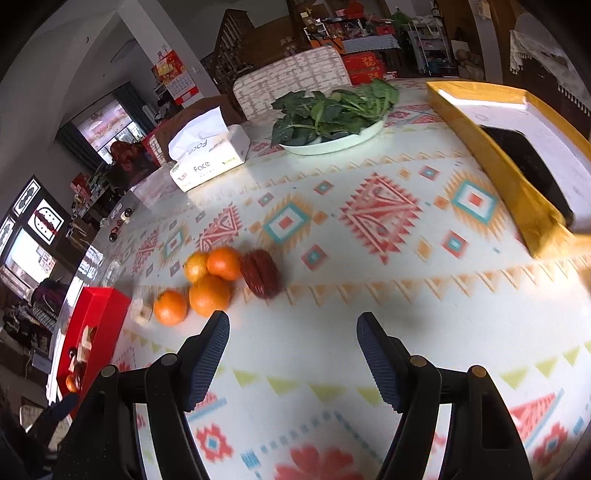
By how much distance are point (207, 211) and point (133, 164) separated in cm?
362.4

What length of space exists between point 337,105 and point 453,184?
15.4cm

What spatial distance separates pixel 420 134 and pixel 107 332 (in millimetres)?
485

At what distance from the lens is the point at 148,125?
4.805 m

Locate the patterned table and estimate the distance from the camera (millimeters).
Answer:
[320, 337], 141 millimeters

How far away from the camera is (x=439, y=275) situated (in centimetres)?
12.9

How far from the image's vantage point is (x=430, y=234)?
14.8 cm

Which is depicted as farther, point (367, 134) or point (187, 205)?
point (187, 205)

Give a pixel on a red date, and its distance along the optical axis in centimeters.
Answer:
(260,273), 16.2 centimeters

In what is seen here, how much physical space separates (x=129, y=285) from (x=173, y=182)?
29.9 centimetres

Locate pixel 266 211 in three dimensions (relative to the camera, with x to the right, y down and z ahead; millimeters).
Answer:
(-28, -48, 244)

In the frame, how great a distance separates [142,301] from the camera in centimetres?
22.0

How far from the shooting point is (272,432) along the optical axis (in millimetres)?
112

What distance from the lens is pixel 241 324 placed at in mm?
171

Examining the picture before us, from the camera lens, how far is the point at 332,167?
24.5cm

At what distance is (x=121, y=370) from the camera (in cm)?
19.5

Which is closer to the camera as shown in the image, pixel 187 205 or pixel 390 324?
pixel 390 324

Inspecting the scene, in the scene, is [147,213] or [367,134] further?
[147,213]

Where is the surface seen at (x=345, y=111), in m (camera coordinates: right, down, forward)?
(0.064, -0.169, 0.223)
